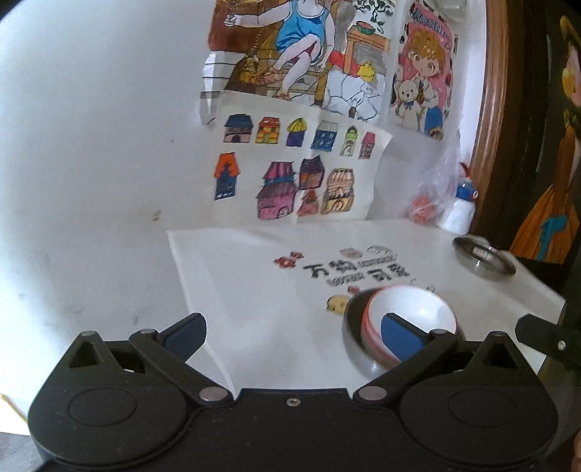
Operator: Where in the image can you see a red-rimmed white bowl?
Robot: (x=410, y=312)
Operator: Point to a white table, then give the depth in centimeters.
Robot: (x=254, y=327), 27.0 centimetres
